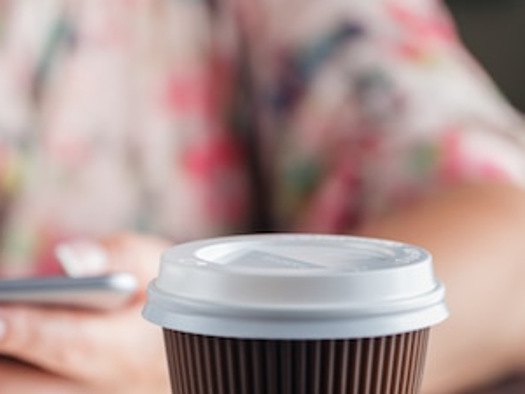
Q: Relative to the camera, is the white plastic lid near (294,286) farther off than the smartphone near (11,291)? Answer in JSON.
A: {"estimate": false}
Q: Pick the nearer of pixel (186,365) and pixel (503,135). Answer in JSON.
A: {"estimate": "pixel (186,365)"}
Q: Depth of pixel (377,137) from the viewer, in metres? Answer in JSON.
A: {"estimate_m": 1.256}
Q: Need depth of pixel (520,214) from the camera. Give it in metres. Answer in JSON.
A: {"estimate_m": 1.151}
